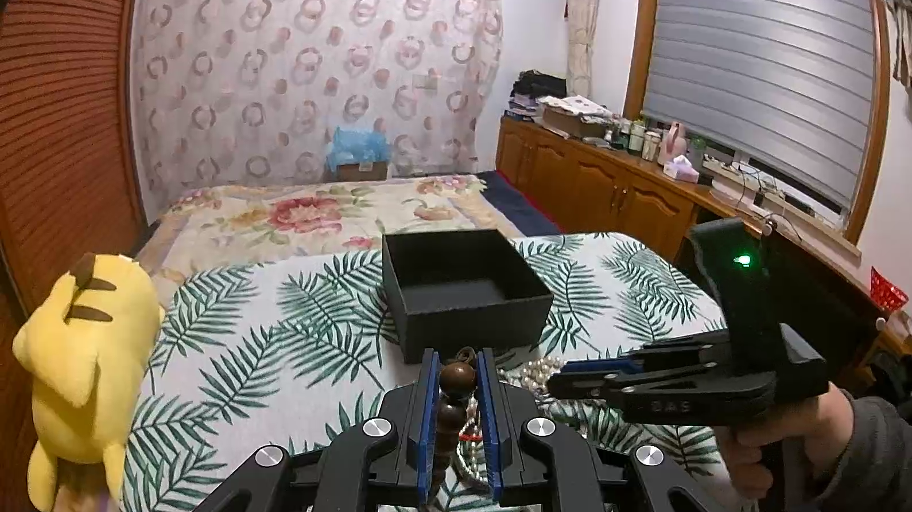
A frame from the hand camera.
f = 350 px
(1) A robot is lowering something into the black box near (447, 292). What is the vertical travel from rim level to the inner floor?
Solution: 5.5 cm
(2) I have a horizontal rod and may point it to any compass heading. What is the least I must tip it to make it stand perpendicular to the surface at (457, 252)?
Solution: 12°
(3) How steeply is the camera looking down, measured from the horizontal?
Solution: 30°
